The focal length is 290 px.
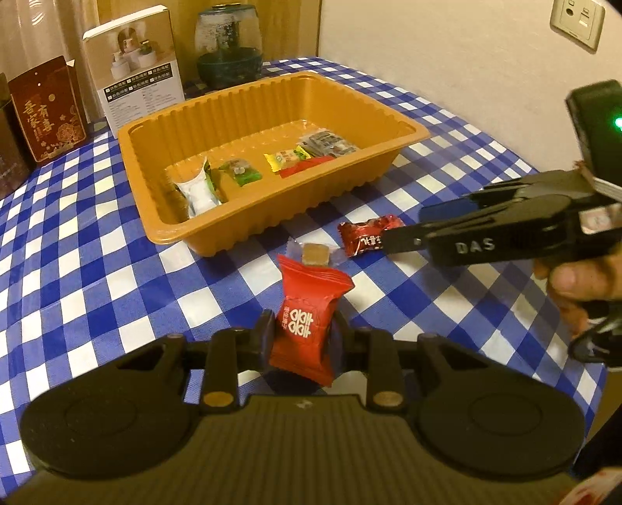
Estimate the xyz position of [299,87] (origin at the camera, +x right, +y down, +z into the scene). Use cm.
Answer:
(-0.5, -21.7, 35.8)

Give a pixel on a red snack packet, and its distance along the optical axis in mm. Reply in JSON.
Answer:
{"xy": [306, 317], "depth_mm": 142}

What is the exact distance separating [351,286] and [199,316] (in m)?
0.119

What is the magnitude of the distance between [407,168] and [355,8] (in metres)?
0.461

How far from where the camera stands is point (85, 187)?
29.0cm

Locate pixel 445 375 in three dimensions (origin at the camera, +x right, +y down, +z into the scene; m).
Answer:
(0.038, 0.035, 0.065)

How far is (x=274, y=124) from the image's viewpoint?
0.367 m

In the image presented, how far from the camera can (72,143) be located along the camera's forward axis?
13.43 inches

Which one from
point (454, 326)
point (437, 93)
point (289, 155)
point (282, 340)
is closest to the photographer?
point (282, 340)

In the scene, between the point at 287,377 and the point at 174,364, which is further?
the point at 287,377

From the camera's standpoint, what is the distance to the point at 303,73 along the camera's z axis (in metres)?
0.355

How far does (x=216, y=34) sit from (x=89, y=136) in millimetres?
277

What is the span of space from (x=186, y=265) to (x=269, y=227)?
0.079 meters

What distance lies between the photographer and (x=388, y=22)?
17.46 inches

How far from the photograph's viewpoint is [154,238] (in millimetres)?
159

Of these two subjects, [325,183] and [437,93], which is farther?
[437,93]

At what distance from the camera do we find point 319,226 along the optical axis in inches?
10.14

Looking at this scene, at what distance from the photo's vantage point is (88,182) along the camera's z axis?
11.67 inches
